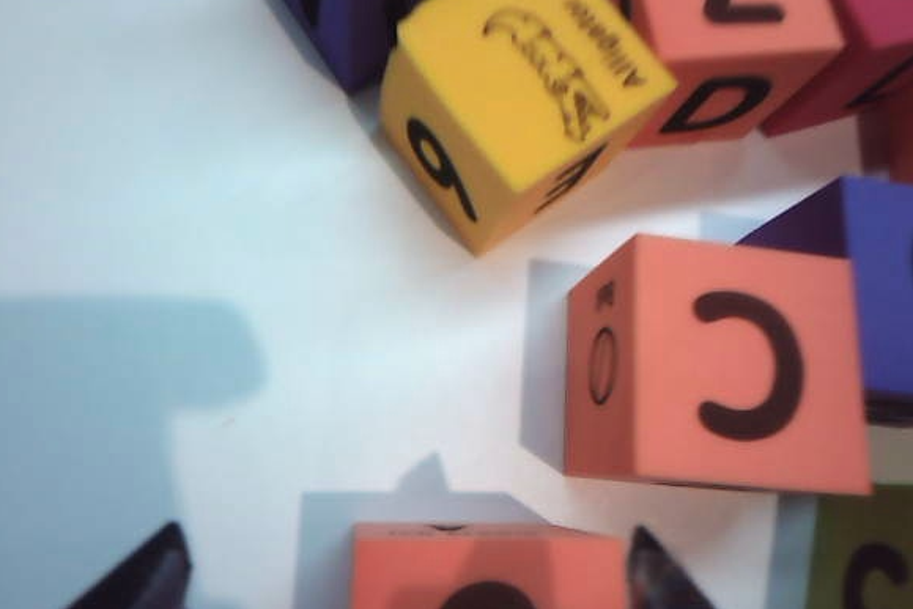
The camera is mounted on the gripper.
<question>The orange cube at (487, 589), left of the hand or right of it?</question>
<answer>right</answer>
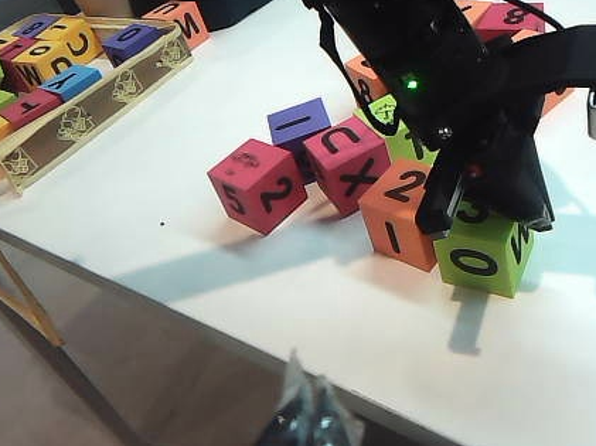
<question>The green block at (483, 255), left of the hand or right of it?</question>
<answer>right</answer>
